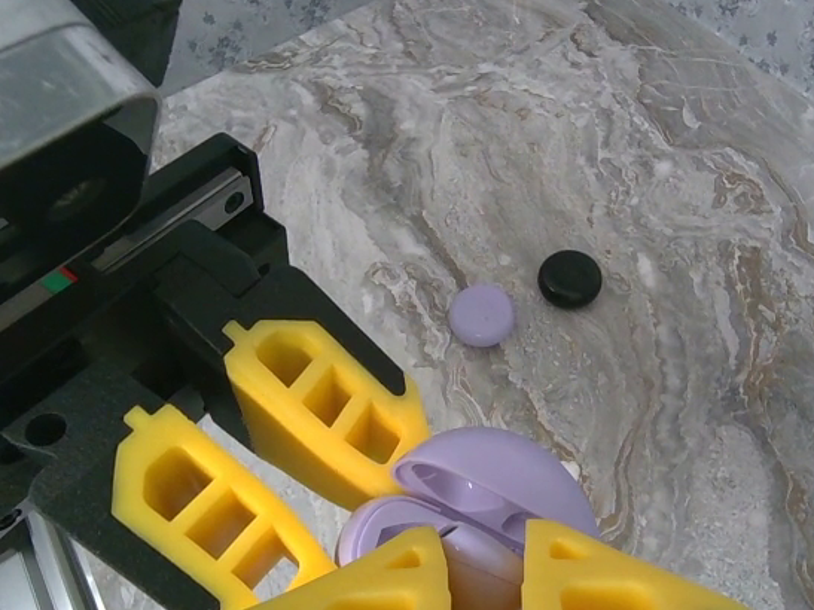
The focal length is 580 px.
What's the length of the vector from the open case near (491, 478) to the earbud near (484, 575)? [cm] 3.1 cm
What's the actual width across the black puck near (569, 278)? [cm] 4.9 cm
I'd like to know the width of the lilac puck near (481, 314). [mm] 49 mm
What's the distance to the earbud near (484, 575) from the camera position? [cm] 8.2 cm
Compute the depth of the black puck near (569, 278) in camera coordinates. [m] 0.445 m
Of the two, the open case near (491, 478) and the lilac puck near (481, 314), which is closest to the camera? the open case
